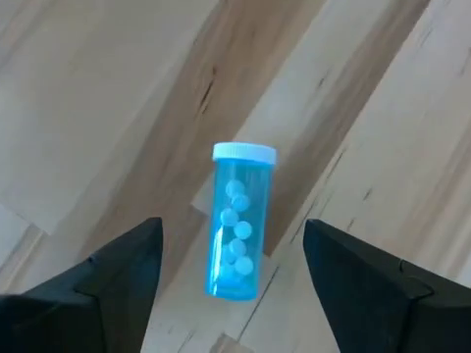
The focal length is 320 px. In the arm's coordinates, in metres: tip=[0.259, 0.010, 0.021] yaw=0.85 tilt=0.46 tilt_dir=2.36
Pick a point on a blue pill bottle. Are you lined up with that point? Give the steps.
Blue pill bottle: at (236, 221)
Spot straight below the gripper: (233, 230)
Error right in the picture ~ 0.002 m
Error up in the picture ~ 0.004 m
Picture right, in the arm's axes = (cos(yaw), sin(yaw)) = (cos(0.85), sin(0.85)) = (0.660, 0.751)
Picture up, in the arm's axes = (-sin(yaw), cos(yaw)) = (-0.751, 0.660)
Move = error right * picture right + error up * picture up = 0.002 * (0.660, 0.751) + 0.004 * (-0.751, 0.660) = (-0.002, 0.004) m
New position = tip + move = (0.259, 0.010) + (-0.002, 0.004) = (0.257, 0.014) m
Length of the move = sqrt((-0.002)**2 + 0.004**2) = 0.004 m
Lined up (within 0.02 m)? 0.004 < 0.02, so yes
